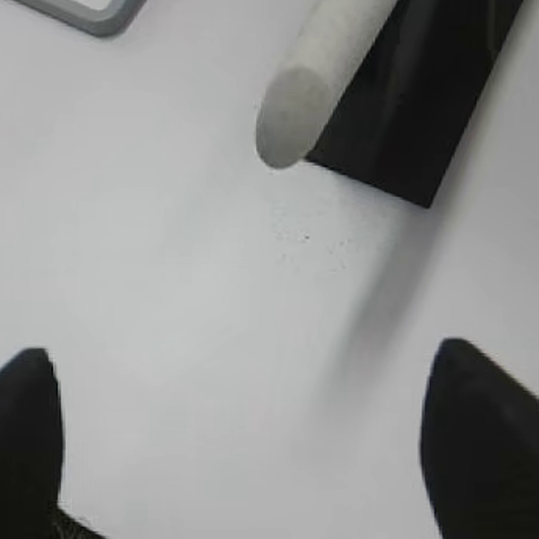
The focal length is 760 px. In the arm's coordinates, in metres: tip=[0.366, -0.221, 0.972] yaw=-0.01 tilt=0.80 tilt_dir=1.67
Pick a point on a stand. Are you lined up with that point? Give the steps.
Stand: pixel (442, 74)
Where the gripper would land, going straight down: (288, 490)
Error right in the picture ≈ 0.078 m
Error up in the picture ≈ 0.186 m
Picture right, in the arm's axes = (cos(yaw), sin(yaw)) = (cos(-0.01), sin(-0.01)) = (1.000, -0.010)
Picture up, in the arm's axes = (-sin(yaw), cos(yaw)) = (0.010, 1.000)
Move = error right × picture right + error up × picture up = 0.078 × (1.000, -0.010) + 0.186 × (0.010, 1.000) = (0.080, 0.185) m
New position = tip + move = (0.366, -0.221) + (0.080, 0.185) = (0.446, -0.036) m
Distance to move = √(0.080² + 0.185²) = 0.202 m
Lined up (within 0.02 m)? 0.202 ≥ 0.02, so no
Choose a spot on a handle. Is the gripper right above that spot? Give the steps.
Handle: pixel (350, 33)
Where the gripper would land, going straight down: (288, 490)
Error right in the picture ≈ 0.025 m
Error up in the picture ≈ 0.110 m
Picture right, in the arm's axes = (cos(yaw), sin(yaw)) = (cos(-0.01), sin(-0.01)) = (1.000, -0.010)
Picture up, in the arm's axes = (-sin(yaw), cos(yaw)) = (0.010, 1.000)
Move = error right × picture right + error up × picture up = 0.025 × (1.000, -0.010) + 0.110 × (0.010, 1.000) = (0.026, 0.110) m
New position = tip + move = (0.366, -0.221) + (0.026, 0.110) = (0.392, -0.111) m
Distance to move = √(0.026² + 0.110²) = 0.113 m
Lined up (within 0.02 m)? 0.113 ≥ 0.02, so no
